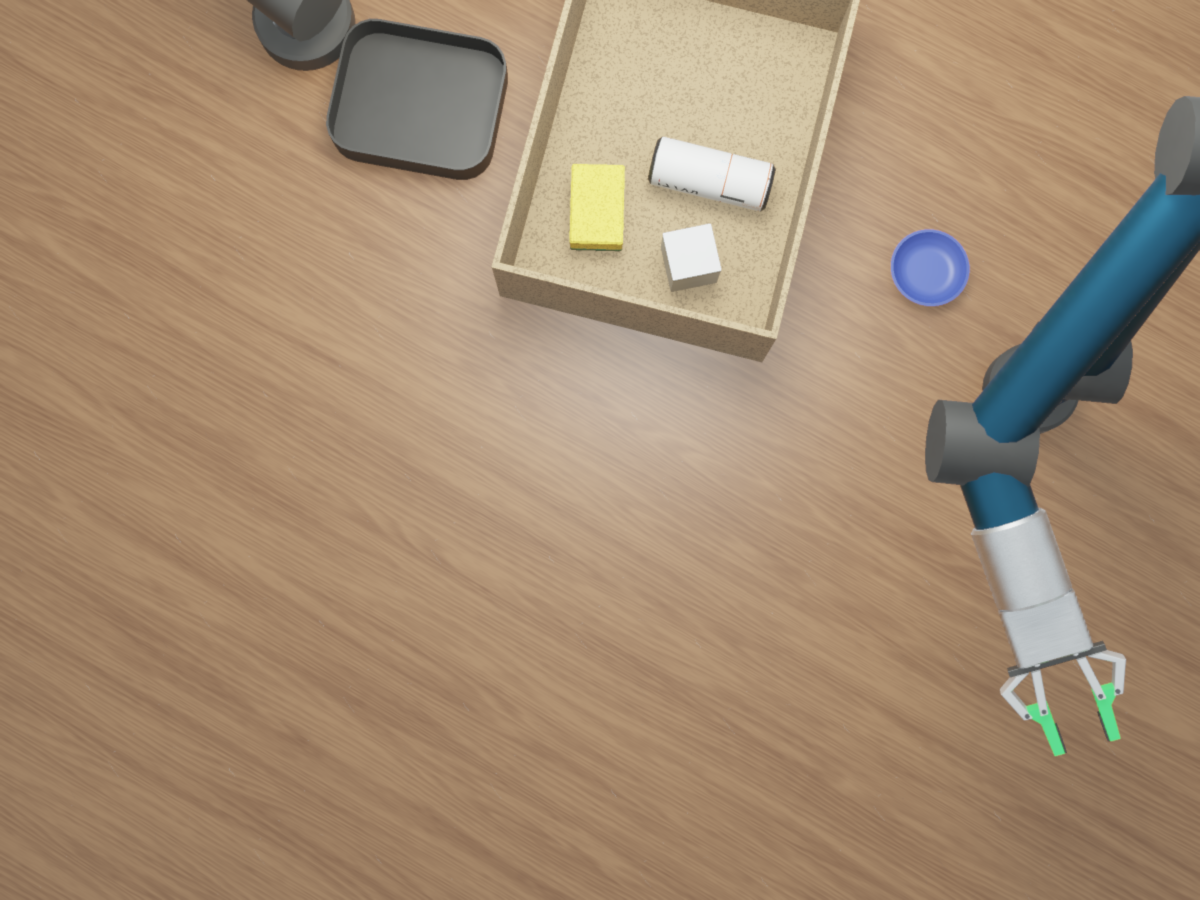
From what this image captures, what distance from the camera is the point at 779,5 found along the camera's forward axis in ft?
4.99

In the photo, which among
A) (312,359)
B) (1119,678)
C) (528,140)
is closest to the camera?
(1119,678)

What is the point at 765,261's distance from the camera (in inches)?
59.55

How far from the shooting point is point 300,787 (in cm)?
143.7

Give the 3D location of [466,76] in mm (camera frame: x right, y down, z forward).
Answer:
(-151, -424, 1541)

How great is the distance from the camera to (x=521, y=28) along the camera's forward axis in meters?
1.55

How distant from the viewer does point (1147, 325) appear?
1507 millimetres

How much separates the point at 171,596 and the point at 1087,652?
931mm

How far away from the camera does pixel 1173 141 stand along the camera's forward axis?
1.04 metres

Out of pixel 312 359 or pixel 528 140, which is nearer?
pixel 528 140

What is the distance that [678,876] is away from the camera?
4.676 feet

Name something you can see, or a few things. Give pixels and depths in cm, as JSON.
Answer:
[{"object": "sponge", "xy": [597, 207], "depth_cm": 148.9}, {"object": "bowl", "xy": [930, 267], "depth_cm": 151.1}]

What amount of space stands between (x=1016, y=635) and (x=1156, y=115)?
2.266 feet

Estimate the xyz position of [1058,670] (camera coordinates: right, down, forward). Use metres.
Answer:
(0.491, 0.236, 1.455)

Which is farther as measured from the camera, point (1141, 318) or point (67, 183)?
point (67, 183)

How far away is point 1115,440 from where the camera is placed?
1489 millimetres

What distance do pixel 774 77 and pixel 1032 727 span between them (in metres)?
0.77

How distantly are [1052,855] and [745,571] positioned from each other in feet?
1.43
